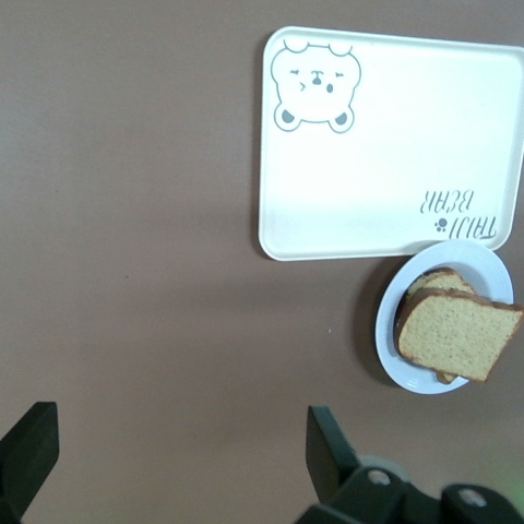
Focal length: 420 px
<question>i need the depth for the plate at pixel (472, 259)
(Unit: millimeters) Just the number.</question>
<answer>565</answer>
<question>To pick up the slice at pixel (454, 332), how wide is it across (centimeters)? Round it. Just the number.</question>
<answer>14</answer>
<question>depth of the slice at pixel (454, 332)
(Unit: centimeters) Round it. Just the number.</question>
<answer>54</answer>
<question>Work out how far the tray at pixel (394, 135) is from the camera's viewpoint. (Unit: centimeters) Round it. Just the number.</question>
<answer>53</answer>
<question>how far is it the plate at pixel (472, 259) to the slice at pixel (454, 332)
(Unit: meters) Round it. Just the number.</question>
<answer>0.11</answer>
